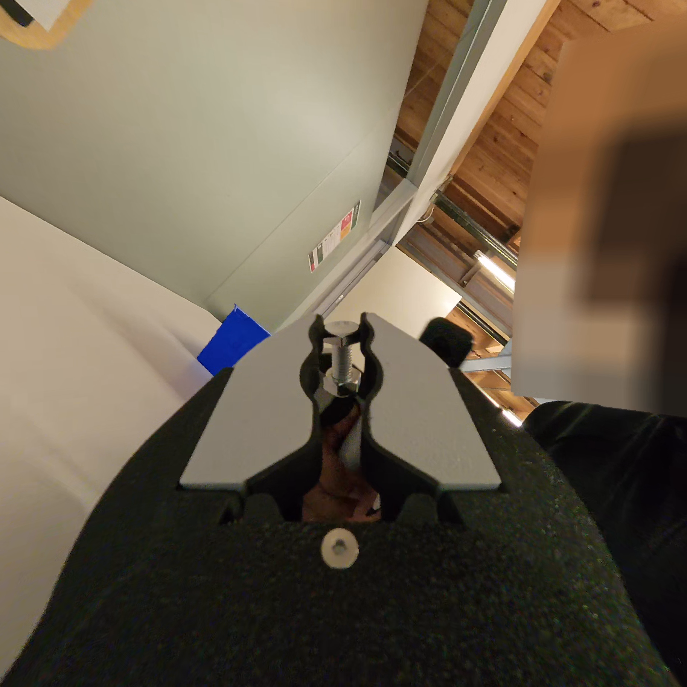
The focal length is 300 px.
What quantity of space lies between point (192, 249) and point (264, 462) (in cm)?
88.2

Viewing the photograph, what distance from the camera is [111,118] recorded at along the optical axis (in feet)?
1.49

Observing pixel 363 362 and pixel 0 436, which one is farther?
pixel 363 362

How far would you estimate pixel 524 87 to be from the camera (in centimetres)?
229.1

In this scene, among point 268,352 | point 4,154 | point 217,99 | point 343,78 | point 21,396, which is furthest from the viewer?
point 343,78

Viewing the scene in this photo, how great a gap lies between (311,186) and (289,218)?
137mm

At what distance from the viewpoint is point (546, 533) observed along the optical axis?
0.06m

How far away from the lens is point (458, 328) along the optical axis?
0.841 ft

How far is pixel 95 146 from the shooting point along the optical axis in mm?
462

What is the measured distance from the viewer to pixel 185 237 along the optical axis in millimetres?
754

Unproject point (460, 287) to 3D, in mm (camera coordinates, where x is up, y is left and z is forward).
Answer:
(673, -1407, 3647)

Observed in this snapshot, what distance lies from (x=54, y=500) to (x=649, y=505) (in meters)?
0.37

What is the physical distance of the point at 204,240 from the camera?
0.83 metres

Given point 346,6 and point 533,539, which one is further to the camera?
point 346,6

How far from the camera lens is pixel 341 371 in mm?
148

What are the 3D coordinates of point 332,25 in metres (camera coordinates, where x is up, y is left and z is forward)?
(0.704, 0.025, 0.672)

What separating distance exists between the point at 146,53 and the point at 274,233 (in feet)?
2.27

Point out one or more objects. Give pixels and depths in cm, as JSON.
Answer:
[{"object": "nut", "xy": [337, 387], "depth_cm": 16.0}, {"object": "white bench", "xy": [59, 334], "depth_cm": 22.8}]
